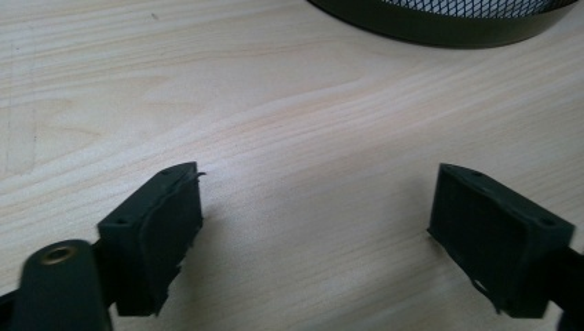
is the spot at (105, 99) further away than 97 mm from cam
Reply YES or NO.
YES

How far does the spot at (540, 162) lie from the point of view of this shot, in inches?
4.9 in.

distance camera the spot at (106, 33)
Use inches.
It's 5.9 in away.

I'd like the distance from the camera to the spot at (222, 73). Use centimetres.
Its depth is about 14.0 cm.

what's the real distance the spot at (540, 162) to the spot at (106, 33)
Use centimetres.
It comes to 20.9 cm.

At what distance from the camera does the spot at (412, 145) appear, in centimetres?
12.5 cm, roughly.

